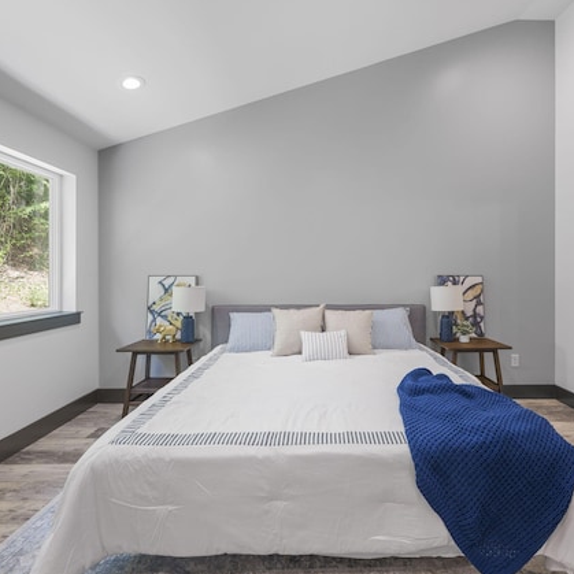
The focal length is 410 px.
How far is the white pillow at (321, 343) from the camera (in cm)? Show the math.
Edge pixels: (301, 346), (347, 344)
Physical size ≈ 34.5 cm
Size in pixels = sqrt((347 - 301)^2 + (346 - 344)^2) = 46 px
Depth = focal length * physical size / size in pixels = 410 * 34.5 / 46 = 307.5 cm
